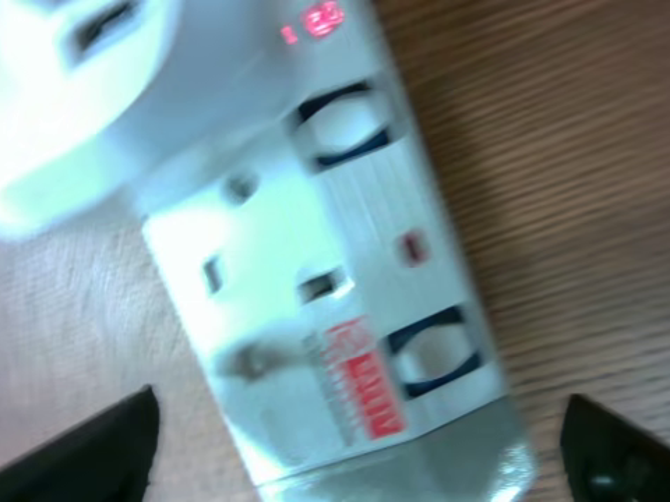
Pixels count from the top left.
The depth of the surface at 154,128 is 7.2 cm.
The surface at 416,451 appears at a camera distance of 10.0 cm.
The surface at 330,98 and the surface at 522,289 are 6.8 cm apart.
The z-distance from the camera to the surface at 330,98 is 9.9 cm.
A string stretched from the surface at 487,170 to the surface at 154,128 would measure 7.9 cm.
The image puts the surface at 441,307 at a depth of 10.1 cm.
